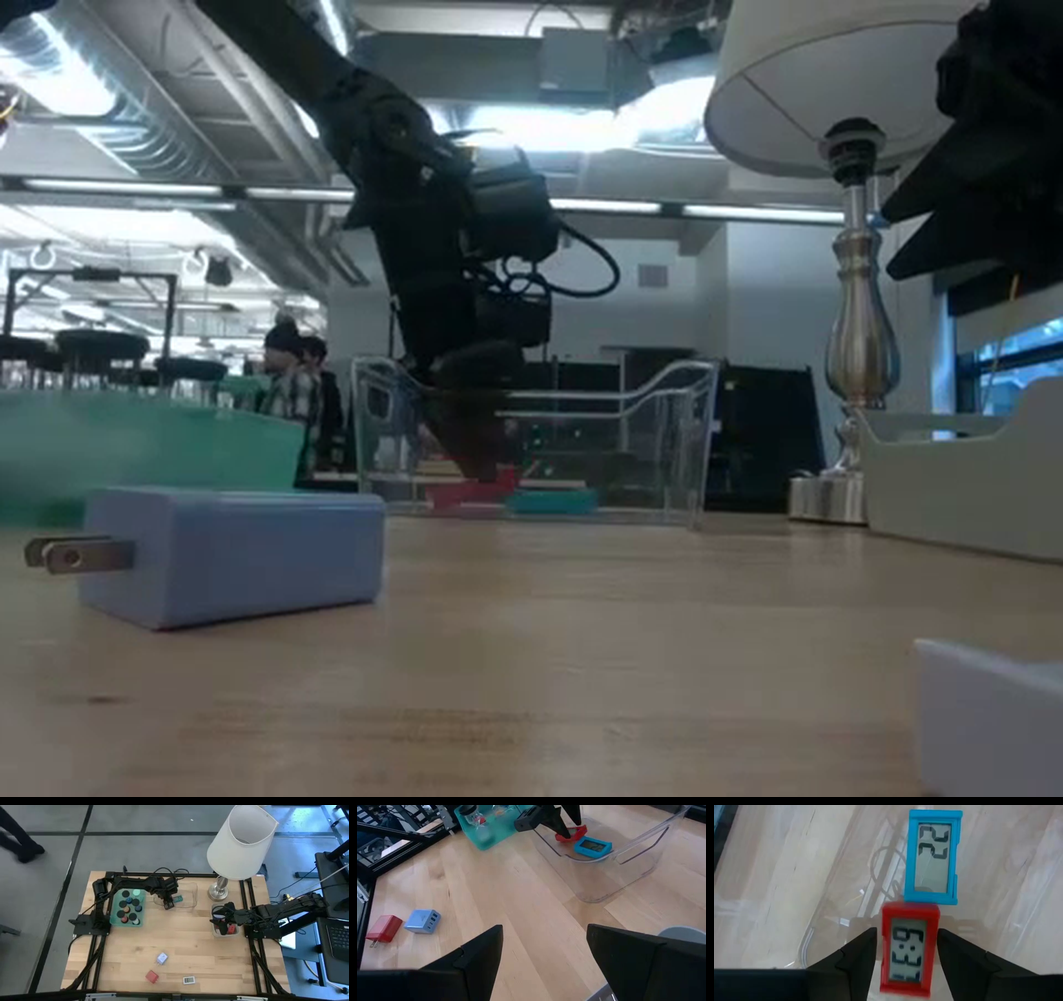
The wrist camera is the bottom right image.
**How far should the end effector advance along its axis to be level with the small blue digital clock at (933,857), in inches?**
1.1 inches from the fingertips.

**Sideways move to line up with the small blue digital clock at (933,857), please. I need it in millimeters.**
Probably 19 millimeters to the right.

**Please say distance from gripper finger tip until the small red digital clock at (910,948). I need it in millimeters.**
10 millimeters.

